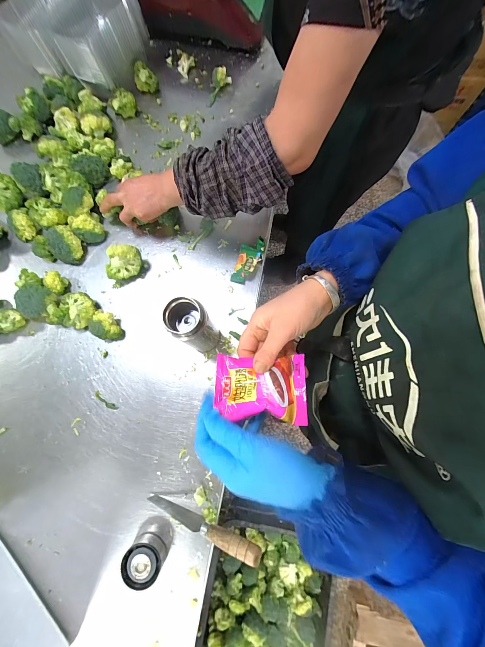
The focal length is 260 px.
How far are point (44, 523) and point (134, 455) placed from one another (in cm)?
18.5

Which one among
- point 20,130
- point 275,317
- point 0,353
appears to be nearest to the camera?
point 275,317

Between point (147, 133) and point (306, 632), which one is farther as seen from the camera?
point (306, 632)

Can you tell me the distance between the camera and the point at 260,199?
395 millimetres

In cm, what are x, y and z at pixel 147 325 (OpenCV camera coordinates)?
(-19.6, 0.4, 54.0)

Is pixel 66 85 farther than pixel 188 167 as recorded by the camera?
Yes

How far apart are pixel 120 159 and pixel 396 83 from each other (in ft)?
1.767

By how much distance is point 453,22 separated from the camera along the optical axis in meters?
0.380

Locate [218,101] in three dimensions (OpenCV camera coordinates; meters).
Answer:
(-0.060, -0.541, 0.642)

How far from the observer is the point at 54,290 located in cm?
52.5

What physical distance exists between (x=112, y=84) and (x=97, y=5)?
0.210m

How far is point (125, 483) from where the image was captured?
47.2cm

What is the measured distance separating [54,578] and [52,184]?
0.737 m

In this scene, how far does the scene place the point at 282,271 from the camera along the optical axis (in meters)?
1.422

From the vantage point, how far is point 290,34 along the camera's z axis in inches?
17.74

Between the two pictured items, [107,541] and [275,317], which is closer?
[275,317]

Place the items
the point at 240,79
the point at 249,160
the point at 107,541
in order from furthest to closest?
the point at 240,79
the point at 107,541
the point at 249,160

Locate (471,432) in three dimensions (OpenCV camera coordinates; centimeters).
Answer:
(14.9, 7.1, 17.1)

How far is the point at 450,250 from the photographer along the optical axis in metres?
0.207

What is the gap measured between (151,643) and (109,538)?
16.8 cm

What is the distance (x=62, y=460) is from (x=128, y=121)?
765 mm

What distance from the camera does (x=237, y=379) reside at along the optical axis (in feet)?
0.936

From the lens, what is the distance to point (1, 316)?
1.657 ft
